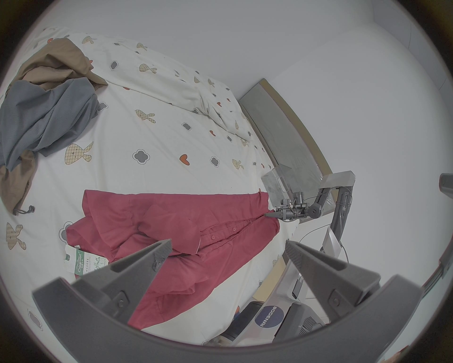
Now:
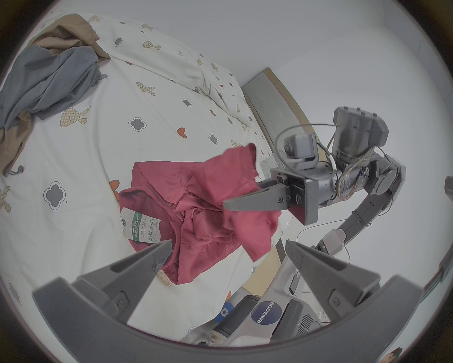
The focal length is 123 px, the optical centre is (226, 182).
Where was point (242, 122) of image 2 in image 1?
[241, 137]
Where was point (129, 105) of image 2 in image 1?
[131, 136]
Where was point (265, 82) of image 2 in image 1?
[261, 93]
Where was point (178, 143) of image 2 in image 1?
[181, 172]
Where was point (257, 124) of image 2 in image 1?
[256, 137]
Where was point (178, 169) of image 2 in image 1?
[184, 200]
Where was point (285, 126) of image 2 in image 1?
[284, 136]
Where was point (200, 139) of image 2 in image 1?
[202, 164]
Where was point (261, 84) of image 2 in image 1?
[257, 95]
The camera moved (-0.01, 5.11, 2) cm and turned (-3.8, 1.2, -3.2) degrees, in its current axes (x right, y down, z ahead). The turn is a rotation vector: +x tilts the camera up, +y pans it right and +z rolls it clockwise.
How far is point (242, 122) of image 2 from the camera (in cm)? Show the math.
Match in image 1: (241, 137)
Lens distortion: small
Without the rotation = (241, 137) rotated by (3.8, -1.2, 3.2) degrees = (242, 129)
Disparity in y = 129 - 122 = 7 px, too small to triangulate
Estimated depth: about 77.8 cm
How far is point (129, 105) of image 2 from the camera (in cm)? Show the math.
Match in image 1: (131, 136)
Lens distortion: too large to triangulate
Estimated depth: about 25.0 cm
